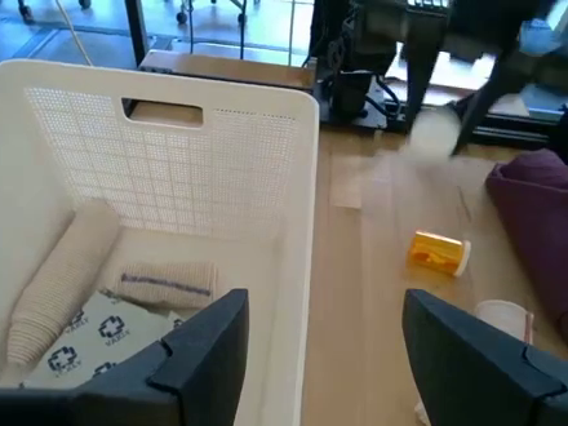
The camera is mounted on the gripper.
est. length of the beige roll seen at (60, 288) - 201 mm
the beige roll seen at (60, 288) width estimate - 62 mm
